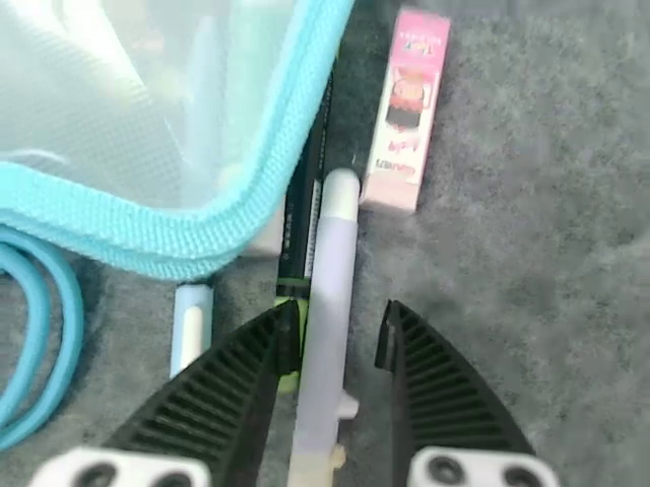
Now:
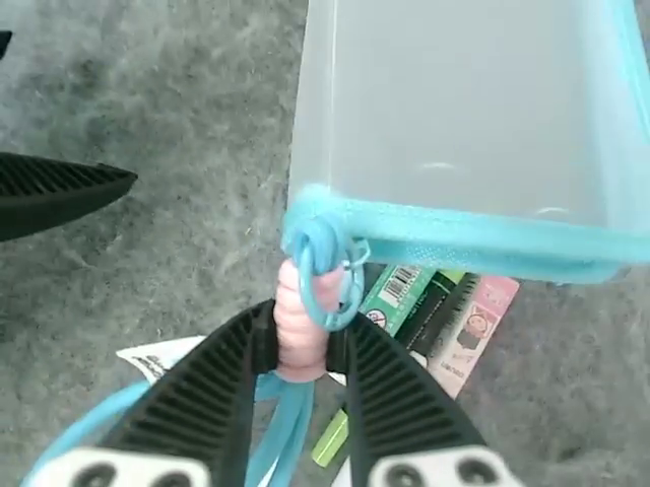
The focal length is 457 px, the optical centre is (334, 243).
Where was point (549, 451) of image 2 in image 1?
[598, 250]
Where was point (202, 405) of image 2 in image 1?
on the gripper
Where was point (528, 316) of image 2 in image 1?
[484, 76]
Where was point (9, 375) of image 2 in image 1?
out of view
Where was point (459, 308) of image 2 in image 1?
[380, 91]
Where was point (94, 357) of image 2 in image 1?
out of view
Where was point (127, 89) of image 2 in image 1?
out of view
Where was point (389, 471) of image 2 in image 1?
on the gripper
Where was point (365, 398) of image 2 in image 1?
on the gripper
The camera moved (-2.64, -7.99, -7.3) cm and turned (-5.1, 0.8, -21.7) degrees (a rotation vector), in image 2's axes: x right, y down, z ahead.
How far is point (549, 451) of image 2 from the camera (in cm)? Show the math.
In image 1: (598, 250)
Lens distortion: small
Without the rotation = (598, 250) rotated by (5.1, -0.8, 21.7) degrees = (575, 305)
Disparity in y = 305 − 451 = -146 px
Pixels from centre = 305 − 243 = 62 px
Depth = (focal length × move down − pixels from centre × move ahead) ÷ disparity = (457 × (-7.99) − 62 × (-7.3)) ÷ (-146) = (-3651.43 − (-452.6)) ÷ (-146) = -3198.83 ÷ (-146) = 21.9 cm
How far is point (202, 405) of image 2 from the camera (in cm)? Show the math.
In image 1: it moves with the camera, so can't triangulate
Estimated depth ≈ 9.1 cm
